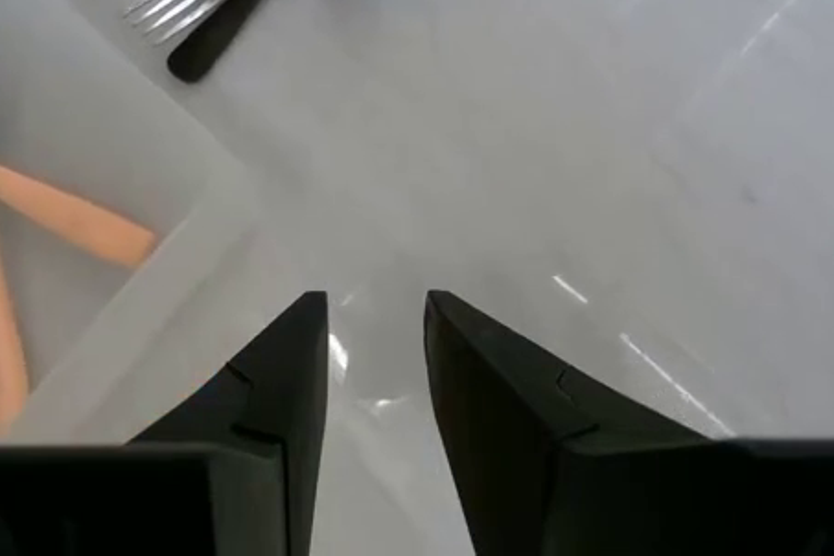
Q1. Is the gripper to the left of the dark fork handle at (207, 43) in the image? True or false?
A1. false

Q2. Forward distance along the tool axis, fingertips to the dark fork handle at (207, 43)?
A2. The dark fork handle at (207, 43) is 18.8 cm ahead.

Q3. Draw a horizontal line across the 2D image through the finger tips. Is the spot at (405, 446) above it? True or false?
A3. False.

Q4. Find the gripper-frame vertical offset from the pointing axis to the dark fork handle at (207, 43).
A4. The up/down move of the end effector in its own frame that lines it up with the dark fork handle at (207, 43) is 3.7 cm up.

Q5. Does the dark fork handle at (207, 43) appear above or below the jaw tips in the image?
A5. The dark fork handle at (207, 43) appears above the jaw tips in the image.

